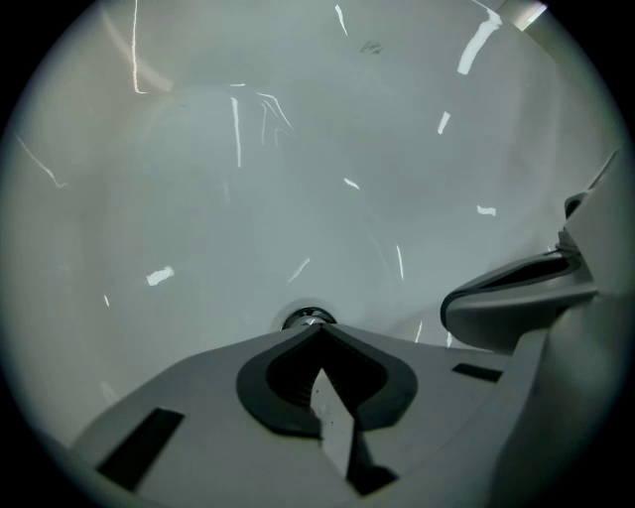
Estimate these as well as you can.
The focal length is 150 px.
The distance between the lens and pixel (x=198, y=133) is 15 cm.
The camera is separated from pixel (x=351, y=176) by 18 cm.
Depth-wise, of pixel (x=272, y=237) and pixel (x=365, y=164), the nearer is pixel (x=272, y=237).
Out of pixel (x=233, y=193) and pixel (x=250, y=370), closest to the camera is pixel (x=250, y=370).
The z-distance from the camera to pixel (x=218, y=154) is 16 cm.
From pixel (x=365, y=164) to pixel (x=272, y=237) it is 16 cm.
